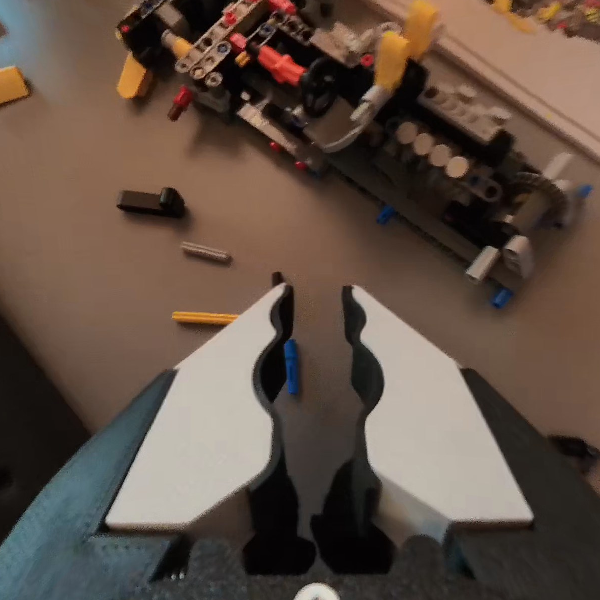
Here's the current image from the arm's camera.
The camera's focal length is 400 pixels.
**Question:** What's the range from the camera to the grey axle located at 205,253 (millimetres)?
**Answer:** 194

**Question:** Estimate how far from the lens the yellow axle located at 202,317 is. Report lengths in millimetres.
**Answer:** 183

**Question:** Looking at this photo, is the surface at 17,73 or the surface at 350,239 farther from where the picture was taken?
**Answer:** surface at 17,73

